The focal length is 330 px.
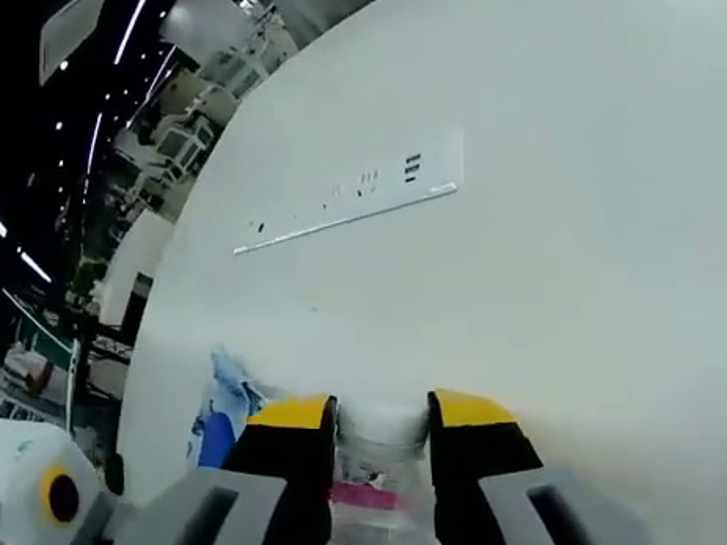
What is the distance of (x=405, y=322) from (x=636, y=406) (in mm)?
137

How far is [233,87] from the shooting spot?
8.182 ft

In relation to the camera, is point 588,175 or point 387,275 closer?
point 588,175

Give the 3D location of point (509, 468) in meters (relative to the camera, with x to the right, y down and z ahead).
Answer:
(0.034, 0.047, 0.064)

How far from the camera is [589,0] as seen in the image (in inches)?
7.11

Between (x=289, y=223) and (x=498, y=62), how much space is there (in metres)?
0.258

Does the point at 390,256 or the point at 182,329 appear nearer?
the point at 390,256

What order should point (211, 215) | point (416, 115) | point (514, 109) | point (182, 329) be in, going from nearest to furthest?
point (514, 109), point (416, 115), point (182, 329), point (211, 215)

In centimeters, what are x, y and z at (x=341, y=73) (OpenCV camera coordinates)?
(-3.6, -30.6, 44.8)

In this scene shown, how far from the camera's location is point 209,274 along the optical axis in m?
0.444

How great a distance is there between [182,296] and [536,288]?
20.38 inches

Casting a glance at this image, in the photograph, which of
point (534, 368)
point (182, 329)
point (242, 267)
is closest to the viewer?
point (534, 368)

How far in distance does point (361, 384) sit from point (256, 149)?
48.3cm

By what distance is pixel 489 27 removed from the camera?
0.855ft

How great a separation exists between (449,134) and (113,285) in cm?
222.6

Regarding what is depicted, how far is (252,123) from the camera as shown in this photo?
67.3cm

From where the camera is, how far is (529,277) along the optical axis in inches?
6.15

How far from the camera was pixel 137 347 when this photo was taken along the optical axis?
2.041 feet

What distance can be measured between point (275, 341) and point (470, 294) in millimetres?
171

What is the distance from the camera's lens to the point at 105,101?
149.56 inches

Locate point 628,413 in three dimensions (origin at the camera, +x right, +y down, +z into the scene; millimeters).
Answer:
(111, 63, 99)

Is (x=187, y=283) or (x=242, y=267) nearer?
(x=242, y=267)

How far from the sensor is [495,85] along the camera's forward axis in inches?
8.82
